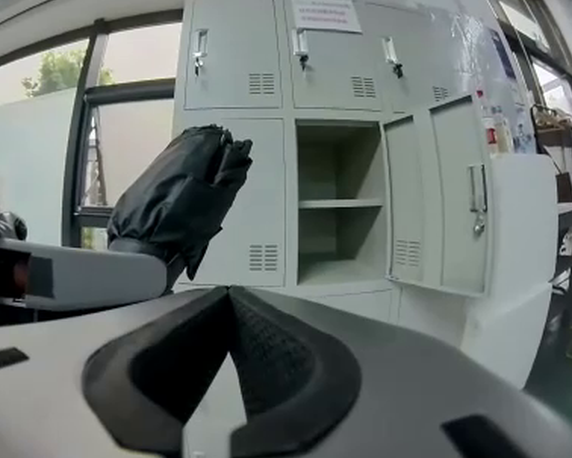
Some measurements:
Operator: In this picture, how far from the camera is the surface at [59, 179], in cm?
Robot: ~103 cm
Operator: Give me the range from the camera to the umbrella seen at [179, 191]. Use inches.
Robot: ~5 in
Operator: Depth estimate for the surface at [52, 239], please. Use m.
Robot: ~1.06 m
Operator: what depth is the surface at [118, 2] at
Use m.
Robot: ~0.81 m
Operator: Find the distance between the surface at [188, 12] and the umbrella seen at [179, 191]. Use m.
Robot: ~0.74 m
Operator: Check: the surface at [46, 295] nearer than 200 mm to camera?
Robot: Yes
